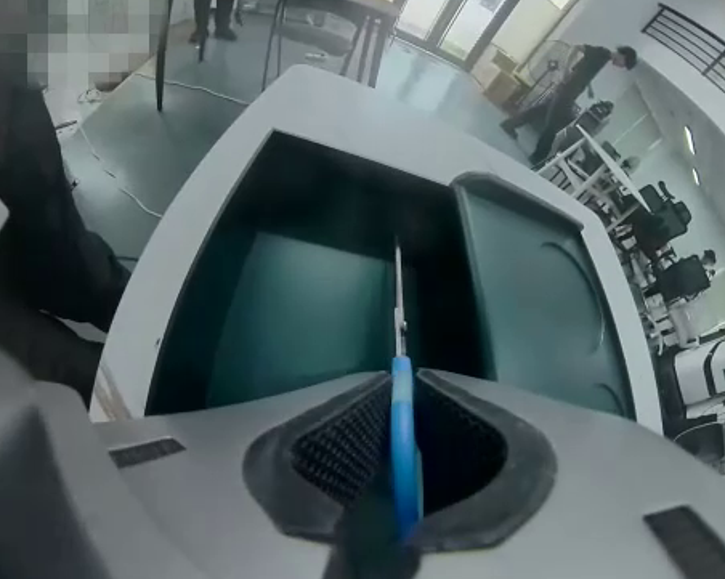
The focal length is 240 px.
Farther one, point x=366, y=113 or point x=615, y=212? Tell me briefly.
Point x=615, y=212, by depth.

Farther one, point x=619, y=284 or point x=461, y=31? Tell me briefly.
Point x=461, y=31, by depth.

Farther one, point x=223, y=58 or point x=446, y=68? Tell me briefly.
Point x=446, y=68, by depth.

